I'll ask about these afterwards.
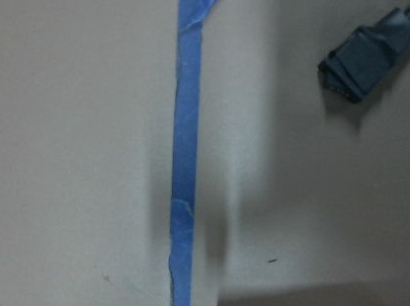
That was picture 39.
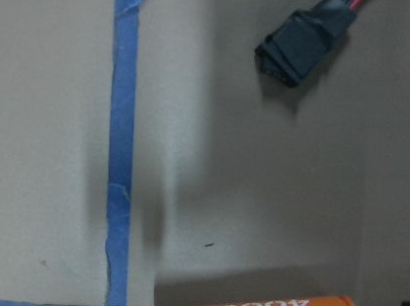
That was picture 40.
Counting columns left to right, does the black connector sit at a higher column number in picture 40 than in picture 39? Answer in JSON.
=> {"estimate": "no"}
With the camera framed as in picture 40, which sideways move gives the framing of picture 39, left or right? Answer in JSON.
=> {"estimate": "left"}
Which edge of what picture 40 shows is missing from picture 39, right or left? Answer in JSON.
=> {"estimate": "right"}
